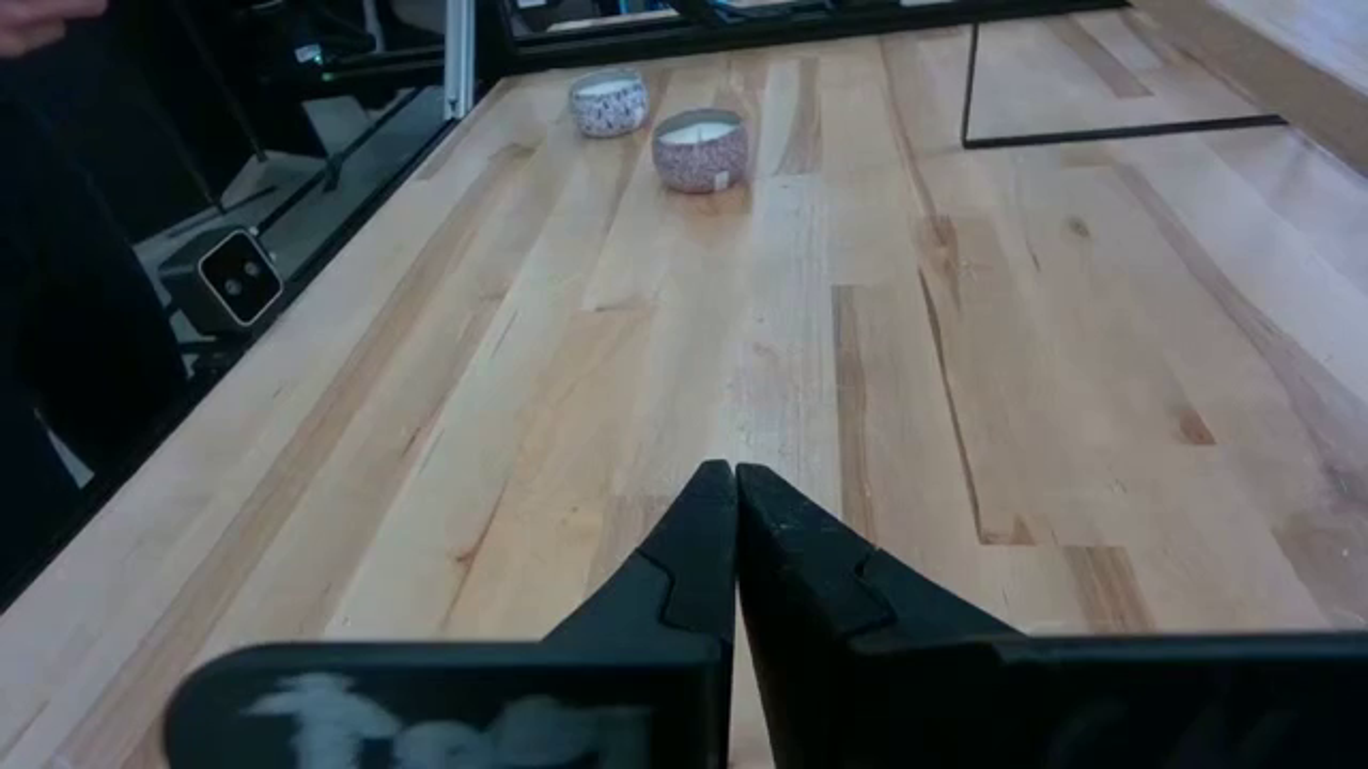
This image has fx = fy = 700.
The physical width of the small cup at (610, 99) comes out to 2.4 inches.
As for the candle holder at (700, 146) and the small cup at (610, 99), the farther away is the small cup.
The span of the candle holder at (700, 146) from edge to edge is 2.3 inches.
